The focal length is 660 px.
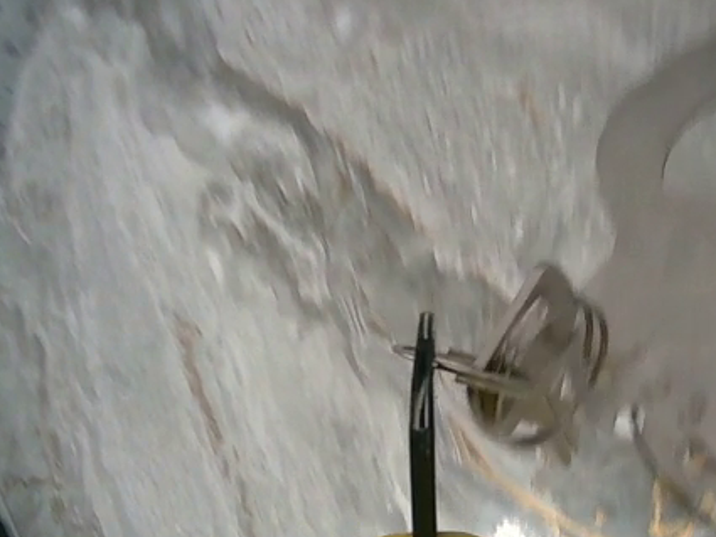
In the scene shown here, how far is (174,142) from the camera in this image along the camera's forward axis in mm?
337

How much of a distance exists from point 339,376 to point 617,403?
0.340 ft

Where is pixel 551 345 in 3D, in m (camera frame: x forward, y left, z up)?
(0.170, -0.051, -0.021)

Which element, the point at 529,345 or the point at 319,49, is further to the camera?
the point at 319,49

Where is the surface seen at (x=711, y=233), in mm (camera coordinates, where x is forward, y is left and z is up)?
(143, -80, 8)

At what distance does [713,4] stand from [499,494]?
0.442ft

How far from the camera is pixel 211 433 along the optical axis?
0.288 m

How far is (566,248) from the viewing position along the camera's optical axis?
6.71 inches

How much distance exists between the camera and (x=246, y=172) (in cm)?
28.6

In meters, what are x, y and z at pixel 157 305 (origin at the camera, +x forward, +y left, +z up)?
(0.333, 0.098, -0.019)

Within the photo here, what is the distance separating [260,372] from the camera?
0.265 meters

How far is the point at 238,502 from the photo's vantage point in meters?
0.268

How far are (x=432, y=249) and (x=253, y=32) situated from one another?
0.145m

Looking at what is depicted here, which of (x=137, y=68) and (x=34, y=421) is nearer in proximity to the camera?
(x=137, y=68)

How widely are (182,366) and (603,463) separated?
0.210m

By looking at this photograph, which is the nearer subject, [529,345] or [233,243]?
[529,345]

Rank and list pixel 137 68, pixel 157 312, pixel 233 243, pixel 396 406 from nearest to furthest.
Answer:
pixel 396 406 < pixel 233 243 < pixel 157 312 < pixel 137 68

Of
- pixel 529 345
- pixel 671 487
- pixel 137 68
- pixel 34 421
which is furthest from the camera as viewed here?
pixel 34 421

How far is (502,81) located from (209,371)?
17.7 cm

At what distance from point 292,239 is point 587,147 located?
0.124 meters

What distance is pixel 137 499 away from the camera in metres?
0.331

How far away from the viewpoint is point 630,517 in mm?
149

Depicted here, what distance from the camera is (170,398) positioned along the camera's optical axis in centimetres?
31.5
